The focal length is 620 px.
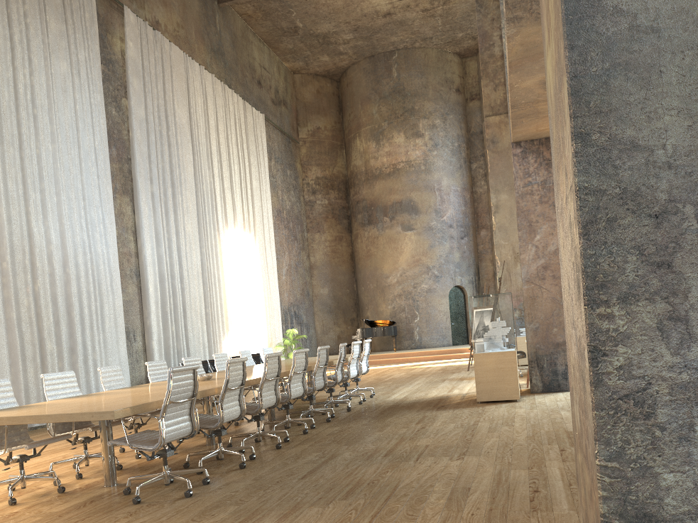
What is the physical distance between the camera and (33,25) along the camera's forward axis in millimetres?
11474

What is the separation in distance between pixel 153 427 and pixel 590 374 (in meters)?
8.23

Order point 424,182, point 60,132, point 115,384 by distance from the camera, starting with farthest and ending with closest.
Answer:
point 424,182
point 60,132
point 115,384

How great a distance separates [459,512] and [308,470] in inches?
75.1

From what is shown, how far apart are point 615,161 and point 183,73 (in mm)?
15940

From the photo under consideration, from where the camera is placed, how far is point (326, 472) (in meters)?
5.11

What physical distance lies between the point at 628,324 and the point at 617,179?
0.49 meters

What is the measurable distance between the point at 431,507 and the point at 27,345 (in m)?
8.46

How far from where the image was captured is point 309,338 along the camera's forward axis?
23875mm

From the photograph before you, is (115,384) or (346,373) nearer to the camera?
(115,384)

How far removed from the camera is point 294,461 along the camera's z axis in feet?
18.7

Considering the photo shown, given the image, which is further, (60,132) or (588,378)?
(60,132)

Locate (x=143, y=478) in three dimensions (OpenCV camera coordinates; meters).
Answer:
(-1.68, 1.76, 4.90)

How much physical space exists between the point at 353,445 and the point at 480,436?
1.31 metres

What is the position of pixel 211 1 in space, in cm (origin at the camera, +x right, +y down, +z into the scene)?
(-399, -746, 1924)

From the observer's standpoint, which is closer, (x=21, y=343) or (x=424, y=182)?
(x=21, y=343)

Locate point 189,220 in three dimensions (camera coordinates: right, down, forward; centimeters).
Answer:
(-396, -100, 1581)

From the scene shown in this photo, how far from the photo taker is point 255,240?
19.7m

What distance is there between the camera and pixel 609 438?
208cm

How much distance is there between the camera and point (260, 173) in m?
20.8

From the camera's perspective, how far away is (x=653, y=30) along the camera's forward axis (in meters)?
2.18

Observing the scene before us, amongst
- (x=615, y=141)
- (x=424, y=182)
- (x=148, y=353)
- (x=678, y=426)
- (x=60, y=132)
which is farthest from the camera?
(x=424, y=182)

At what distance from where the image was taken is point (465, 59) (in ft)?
84.9
